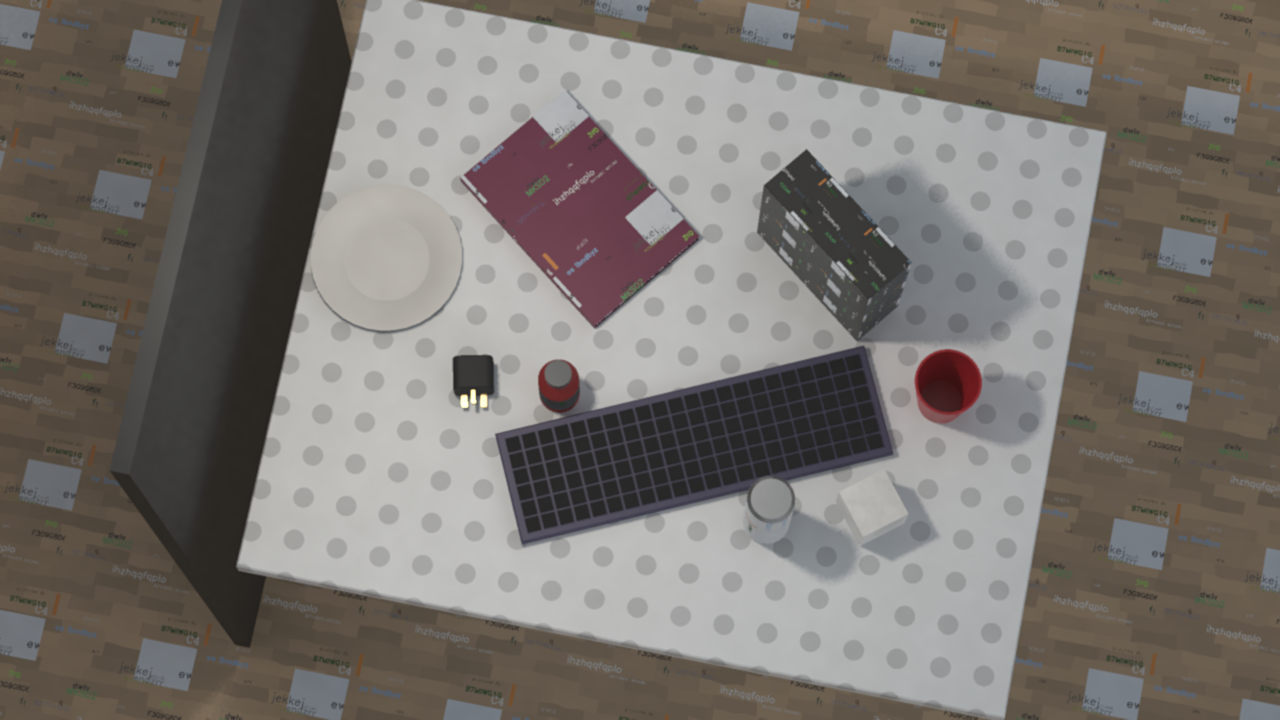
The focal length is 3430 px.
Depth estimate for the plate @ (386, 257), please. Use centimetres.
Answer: 395 centimeters
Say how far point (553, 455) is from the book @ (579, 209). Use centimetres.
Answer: 29 centimeters
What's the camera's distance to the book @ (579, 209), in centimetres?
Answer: 395 centimeters
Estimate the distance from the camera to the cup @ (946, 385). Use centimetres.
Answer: 392 centimeters
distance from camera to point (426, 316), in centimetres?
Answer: 392 centimeters
